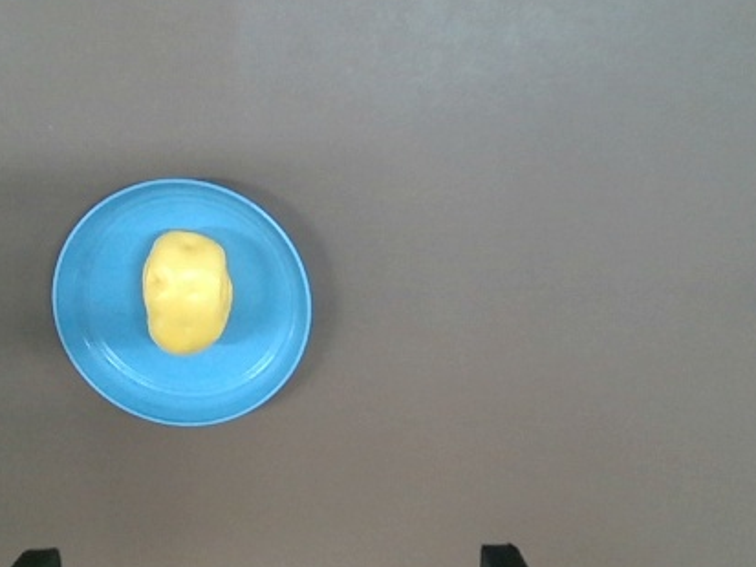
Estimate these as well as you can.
(1) If told to leave out the narrower object, which of the blue plate seen at <215, 385> or the yellow potato would you keep?
Solution: The blue plate
(2) Which half of a mirrored copy of this photo contains the yellow potato, left or right?
Solution: Right
(3) The left gripper takes the yellow potato and the right gripper takes the blue plate seen at <215, 385>, both held across their width. Which gripper is opened further, right arm or left arm?
Solution: Right arm
